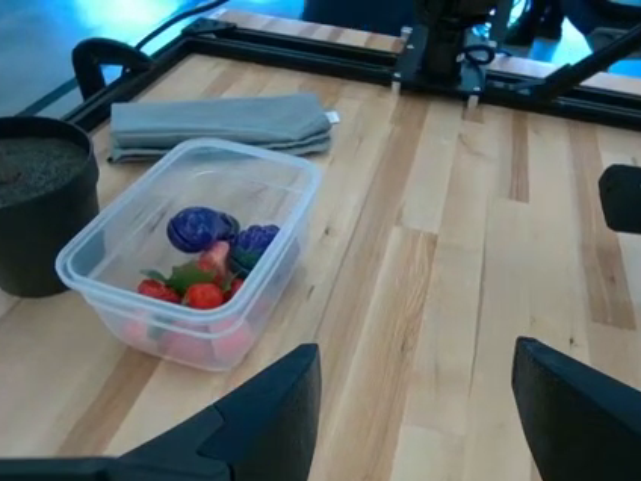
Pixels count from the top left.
Counting only the direction the gripper points, the purple toy eggplant @ (201, 226) is ahead of the jaw tips by 27.4 cm.
For the fingers to line up with the purple toy eggplant @ (201, 226), the hand should shift 14.1 cm to the left.
Only counting the approach direction, the black pot @ (9, 239) is forward of the fingertip plane by 21.6 cm.
In the left-right direction, the black pot @ (9, 239) is displaced from the claw by 25.1 cm to the left.
